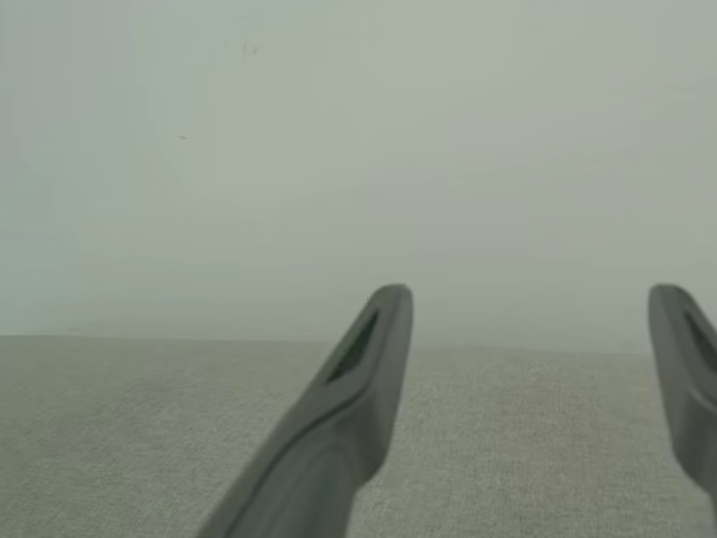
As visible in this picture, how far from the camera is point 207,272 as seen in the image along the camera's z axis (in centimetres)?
81.7

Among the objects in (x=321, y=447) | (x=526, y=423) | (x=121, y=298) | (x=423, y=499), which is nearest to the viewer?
(x=321, y=447)

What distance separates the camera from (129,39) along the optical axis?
2.425 feet

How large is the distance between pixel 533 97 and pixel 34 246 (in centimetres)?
68.7

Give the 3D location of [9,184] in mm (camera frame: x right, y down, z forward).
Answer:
(-431, -107, 885)

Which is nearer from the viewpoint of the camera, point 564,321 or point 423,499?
point 423,499

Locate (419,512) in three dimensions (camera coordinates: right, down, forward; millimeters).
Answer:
(32, 130, 320)

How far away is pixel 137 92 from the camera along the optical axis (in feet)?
2.492

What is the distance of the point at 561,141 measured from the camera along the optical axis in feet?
1.925

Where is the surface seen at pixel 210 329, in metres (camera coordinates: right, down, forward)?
(-0.184, 0.078, 0.849)

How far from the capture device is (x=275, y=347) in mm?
575

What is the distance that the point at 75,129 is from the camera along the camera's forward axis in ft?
2.664

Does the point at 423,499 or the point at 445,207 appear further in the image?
the point at 445,207

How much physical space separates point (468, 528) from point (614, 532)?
2.91 inches

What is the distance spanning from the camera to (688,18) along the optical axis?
503mm

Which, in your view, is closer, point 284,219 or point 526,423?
point 526,423

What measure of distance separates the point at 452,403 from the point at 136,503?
0.633ft

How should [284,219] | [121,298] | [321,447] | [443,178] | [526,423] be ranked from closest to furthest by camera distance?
[321,447] < [526,423] < [443,178] < [284,219] < [121,298]

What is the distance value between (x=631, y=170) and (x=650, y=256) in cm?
9.6

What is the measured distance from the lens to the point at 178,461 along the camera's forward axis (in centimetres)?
40.5

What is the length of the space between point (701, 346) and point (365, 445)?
5.2 cm

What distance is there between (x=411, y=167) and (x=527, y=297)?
0.636 feet

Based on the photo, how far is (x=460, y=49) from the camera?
59.7cm
